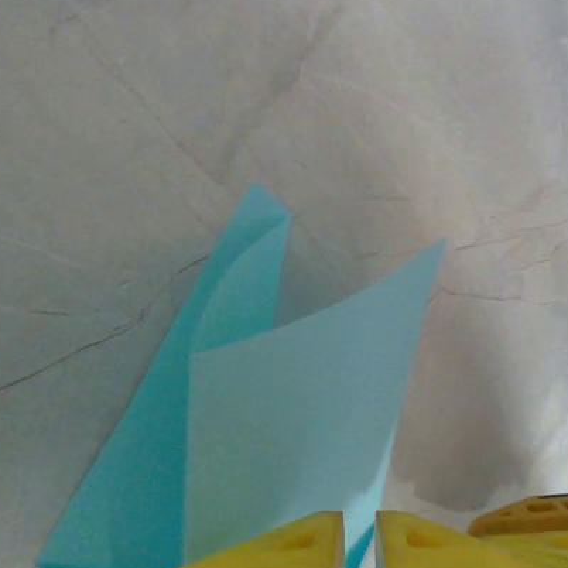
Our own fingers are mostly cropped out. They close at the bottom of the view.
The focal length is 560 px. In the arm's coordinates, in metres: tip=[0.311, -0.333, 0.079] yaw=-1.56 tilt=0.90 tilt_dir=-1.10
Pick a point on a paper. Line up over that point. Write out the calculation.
Paper: pixel (255, 427)
Spot straight below the gripper: (176, 464)
Gap right in the picture ≈ 0.022 m
Gap up in the picture ≈ 0.006 m
Picture right, in the arm's axes = (cos(yaw), sin(yaw)) = (cos(-1.56), sin(-1.56)) = (0.011, -1.000)
Picture up, in the arm's axes = (-sin(yaw), cos(yaw)) = (1.000, 0.011)
Move = gap right · picture right + gap up · picture up = 0.022 · (0.011, -1.000) + 0.006 · (1.000, 0.011) = (0.006, -0.022) m
Target = tip + move = (0.311, -0.333) + (0.006, -0.022) = (0.317, -0.355) m
Length of the move = √(0.006² + (-0.022)²) = 0.023 m
Lined up to begin with (within 0.02 m)? 0.023 ≥ 0.02, so no
